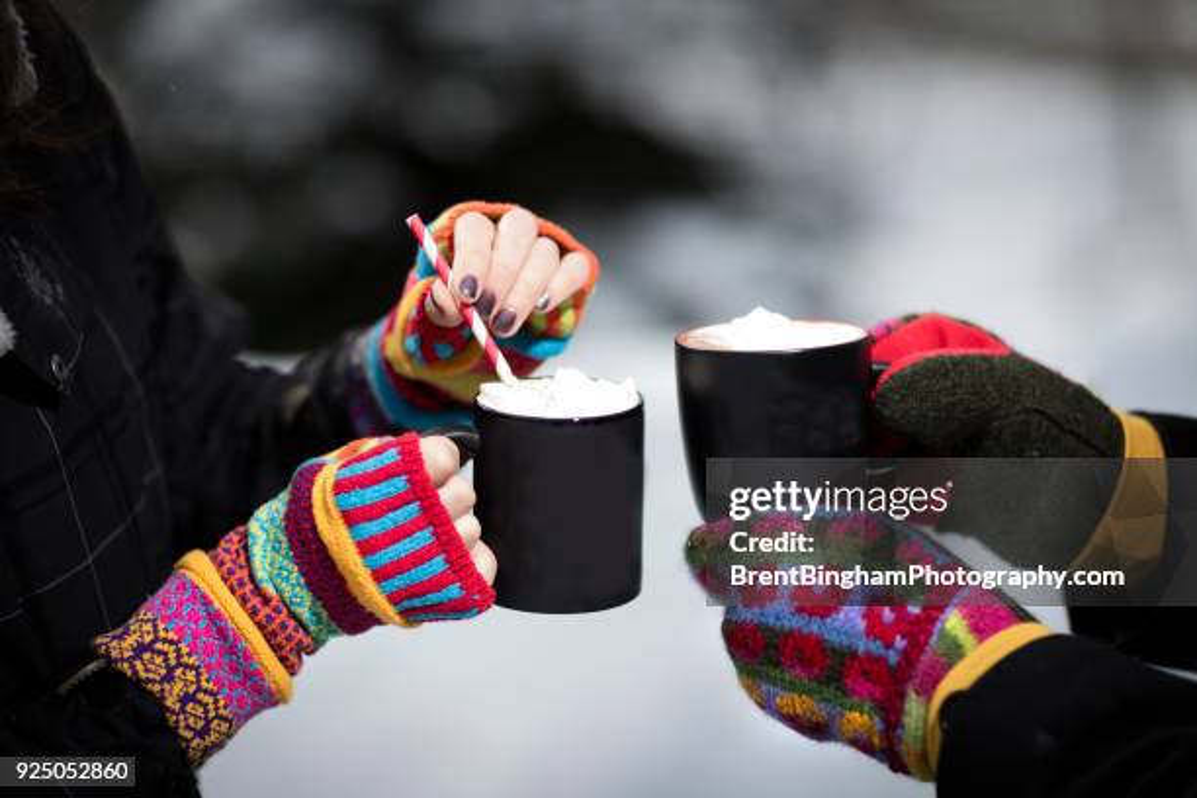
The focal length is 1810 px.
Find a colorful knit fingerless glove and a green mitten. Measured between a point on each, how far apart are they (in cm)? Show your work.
Colorful knit fingerless glove: at (298, 587), depth ~ 87.4 cm
Green mitten: at (1021, 423), depth ~ 95.2 cm
Difference in the image plane ~ 37.5 cm
Depth difference = 95.2 - 87.4 = 7.8 cm
Total distance = sqrt(difference in the image plane**2 + depth difference**2) = sqrt(37.5**2 + 7.8**2) = 38.3 cm
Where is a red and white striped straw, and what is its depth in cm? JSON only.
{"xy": [464, 308], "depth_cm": 95.9}
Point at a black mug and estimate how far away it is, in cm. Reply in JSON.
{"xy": [560, 507], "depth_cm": 87.4}
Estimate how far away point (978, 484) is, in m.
0.98
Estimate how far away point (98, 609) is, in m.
0.93
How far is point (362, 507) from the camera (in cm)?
84.8
